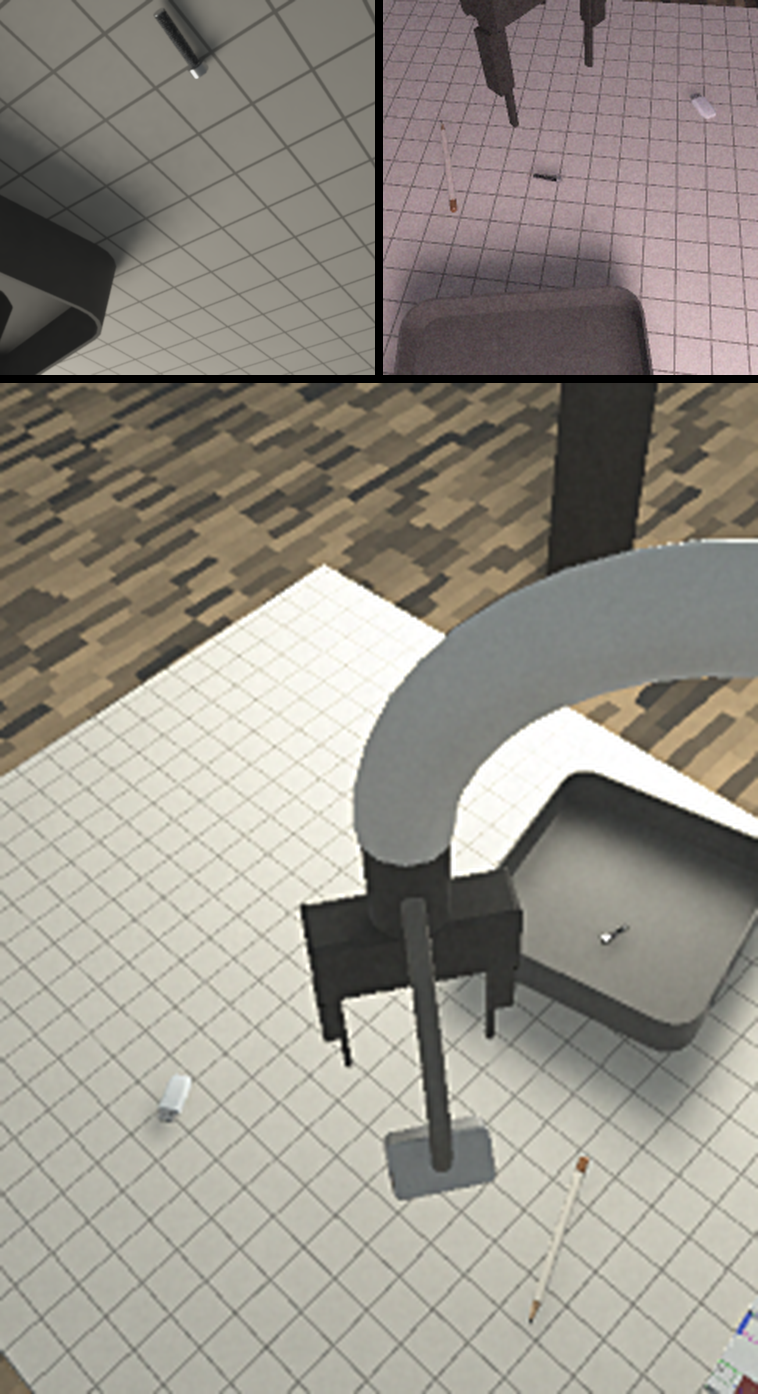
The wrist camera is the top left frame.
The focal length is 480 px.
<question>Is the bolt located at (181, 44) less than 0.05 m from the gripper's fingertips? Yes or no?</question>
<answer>No</answer>
